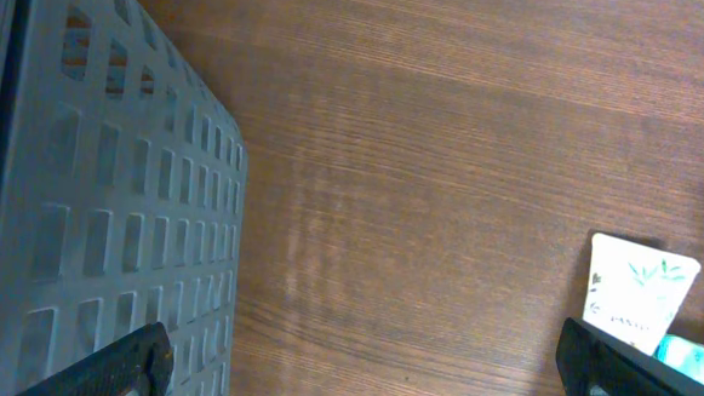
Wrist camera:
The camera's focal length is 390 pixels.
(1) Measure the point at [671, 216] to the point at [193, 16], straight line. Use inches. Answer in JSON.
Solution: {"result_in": 19.7}
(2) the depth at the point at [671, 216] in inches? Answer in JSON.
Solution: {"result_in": 13.0}
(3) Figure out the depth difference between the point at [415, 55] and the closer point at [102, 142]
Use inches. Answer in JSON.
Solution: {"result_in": 8.7}
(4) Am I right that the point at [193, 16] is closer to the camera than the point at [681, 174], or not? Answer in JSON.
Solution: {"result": false}
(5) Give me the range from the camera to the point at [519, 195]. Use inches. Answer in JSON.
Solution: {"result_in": 13.8}
